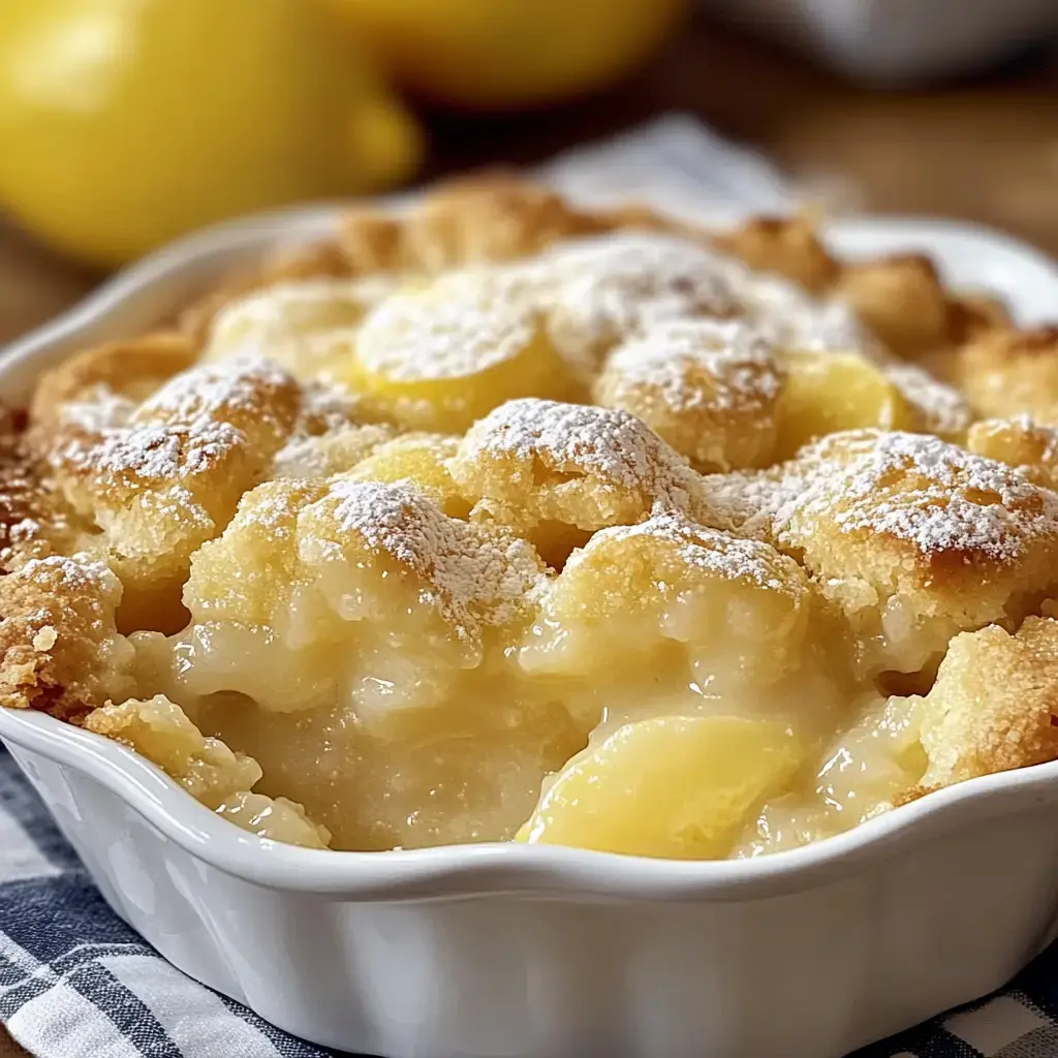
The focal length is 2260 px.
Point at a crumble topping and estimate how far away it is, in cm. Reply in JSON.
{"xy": [583, 446], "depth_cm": 39.0}
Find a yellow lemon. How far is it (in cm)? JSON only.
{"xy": [666, 786], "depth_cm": 35.7}
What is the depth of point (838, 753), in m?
0.371
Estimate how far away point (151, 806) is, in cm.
35.1
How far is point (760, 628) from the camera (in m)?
0.369
